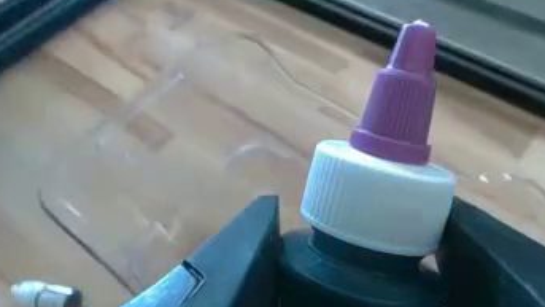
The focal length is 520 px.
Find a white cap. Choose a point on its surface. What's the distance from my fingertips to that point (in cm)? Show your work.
Where the fingertips would meet: pixel (370, 226), depth: about 10.9 cm
White cap: pixel (375, 204), depth: about 8.8 cm
Ahead = object depth - fingertip depth = 8.8 - 10.9 = -2.1 cm
Right of the fingertips: about -0.1 cm
Down from the fingertips: about -0.7 cm
Total distance = sqrt(ahead^2 + right^2 + down^2) = sqrt((-2.1)^2 + (-0.1)^2 + (-0.7)^2) = 2.2 cm
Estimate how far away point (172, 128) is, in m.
0.446
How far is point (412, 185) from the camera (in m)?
0.088
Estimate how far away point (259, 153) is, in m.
0.423
